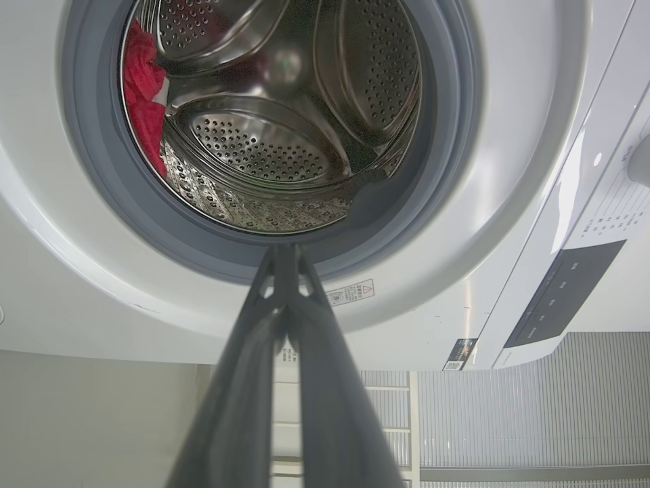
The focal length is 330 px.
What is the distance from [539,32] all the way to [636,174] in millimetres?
160

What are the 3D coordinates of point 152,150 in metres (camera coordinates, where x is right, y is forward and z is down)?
(-0.215, 0.391, -0.117)

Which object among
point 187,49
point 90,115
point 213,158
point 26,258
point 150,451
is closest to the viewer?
point 90,115

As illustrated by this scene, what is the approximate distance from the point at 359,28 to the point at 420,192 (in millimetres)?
393

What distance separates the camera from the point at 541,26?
241 mm

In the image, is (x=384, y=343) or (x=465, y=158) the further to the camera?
(x=384, y=343)

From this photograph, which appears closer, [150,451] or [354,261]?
[354,261]

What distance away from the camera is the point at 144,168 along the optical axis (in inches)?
14.09

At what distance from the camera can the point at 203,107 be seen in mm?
628

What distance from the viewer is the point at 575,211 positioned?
0.320 metres

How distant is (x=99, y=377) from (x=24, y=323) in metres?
0.506

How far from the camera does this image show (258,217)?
2.134ft

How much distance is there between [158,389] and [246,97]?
1046 mm

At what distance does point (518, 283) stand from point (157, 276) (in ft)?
1.303

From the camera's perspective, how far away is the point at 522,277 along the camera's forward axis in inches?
14.33

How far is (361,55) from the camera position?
57.6cm

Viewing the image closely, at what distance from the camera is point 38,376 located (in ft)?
1.936

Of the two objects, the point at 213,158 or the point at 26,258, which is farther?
the point at 213,158

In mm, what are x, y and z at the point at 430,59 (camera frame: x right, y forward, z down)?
(78, 251, -138)

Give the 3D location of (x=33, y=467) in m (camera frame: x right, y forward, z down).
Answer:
(-0.560, 0.573, 0.434)

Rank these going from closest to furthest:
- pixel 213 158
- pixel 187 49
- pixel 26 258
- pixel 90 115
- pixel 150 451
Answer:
pixel 90 115 → pixel 26 258 → pixel 187 49 → pixel 213 158 → pixel 150 451

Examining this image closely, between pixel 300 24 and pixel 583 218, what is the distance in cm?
50.0

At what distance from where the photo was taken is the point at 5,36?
0.219 metres
